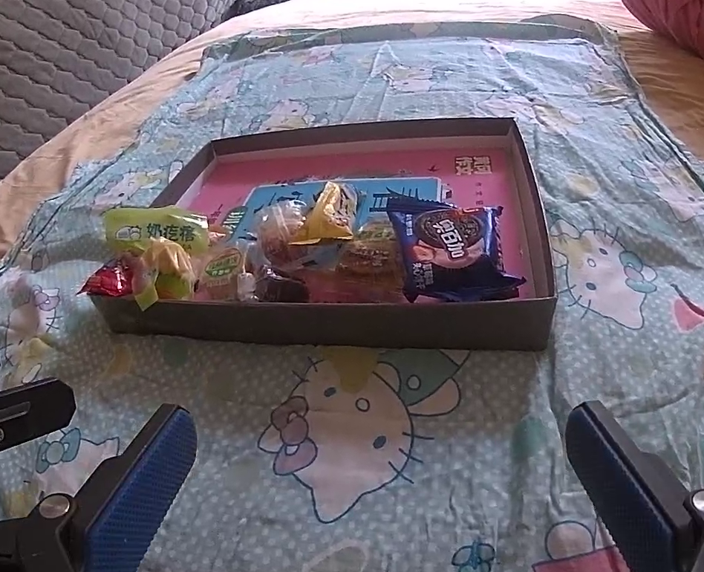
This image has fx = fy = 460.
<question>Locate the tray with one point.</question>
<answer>(330,325)</answer>
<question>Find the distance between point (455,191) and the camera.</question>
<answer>About 345 mm.</answer>
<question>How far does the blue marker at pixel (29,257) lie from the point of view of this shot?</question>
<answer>Blue marker not found.</answer>
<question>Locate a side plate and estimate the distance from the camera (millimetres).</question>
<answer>Not found.</answer>
